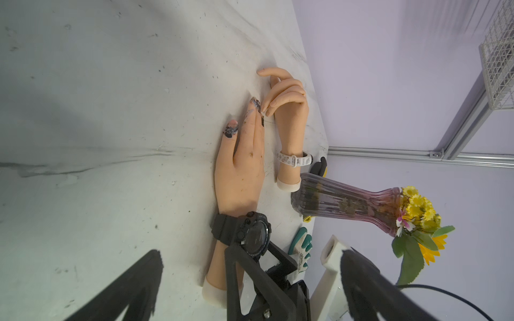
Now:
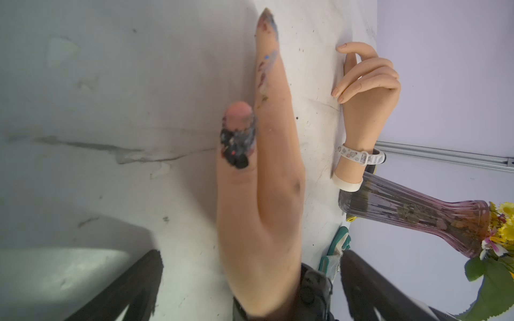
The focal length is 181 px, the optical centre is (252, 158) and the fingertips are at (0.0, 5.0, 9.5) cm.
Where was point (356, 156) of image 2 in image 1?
[288, 160]
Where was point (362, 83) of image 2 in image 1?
[278, 99]
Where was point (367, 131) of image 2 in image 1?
[292, 138]
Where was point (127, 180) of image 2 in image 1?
[31, 189]
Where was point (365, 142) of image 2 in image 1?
[292, 147]
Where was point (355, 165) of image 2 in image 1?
[290, 167]
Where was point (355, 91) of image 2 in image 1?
[274, 107]
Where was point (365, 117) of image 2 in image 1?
[288, 127]
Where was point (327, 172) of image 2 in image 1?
[270, 178]
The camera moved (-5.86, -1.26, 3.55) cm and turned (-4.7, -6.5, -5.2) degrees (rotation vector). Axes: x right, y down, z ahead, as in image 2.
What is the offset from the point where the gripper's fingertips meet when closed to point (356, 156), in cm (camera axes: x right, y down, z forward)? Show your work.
Match in image 1: (288, 160)
Lens distortion: small
Corrected for the turn = (288, 160) rotated by (4.7, 6.5, 5.2) degrees = (310, 149)
Disparity in x = 310 - 356 = -46 px
Pixels from centre = 310 - 252 = 58 px
Depth = (focal length * move right - pixels from centre * move ahead) / disparity = (181 * (-5.86) - 58 * 3.55) / (-46) = (-1060.66 - 205.9) / (-46) = -1266.56 / (-46) = 27.5 cm
Right of the camera: about 15.9 cm
Down from the camera: about -0.2 cm
Offset = (right, down, depth) - fingertips = (15.9, -0.2, 27.5) - (0.0, 5.0, 9.5) = (15.9, -5.2, 18.0) cm
Between the fingers? no
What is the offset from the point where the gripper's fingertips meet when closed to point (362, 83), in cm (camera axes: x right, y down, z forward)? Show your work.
Match in image 1: (278, 99)
Lens distortion: small
Corrected for the turn = (278, 99) rotated by (4.7, 6.5, 5.2) degrees = (307, 84)
Disparity in x = 307 - 362 = -55 px
Pixels from centre = 307 - 252 = 55 px
Depth = (focal length * move right - pixels from centre * move ahead) / disparity = (181 * (-5.86) - 55 * 3.55) / (-55) = (-1060.66 - 195.25) / (-55) = -1255.91 / (-55) = 22.8 cm
Right of the camera: about 13.8 cm
Down from the camera: about -9.0 cm
Offset = (right, down, depth) - fingertips = (13.8, -9.0, 22.8) - (0.0, 5.0, 9.5) = (13.8, -14.0, 13.3) cm
Between the fingers? no
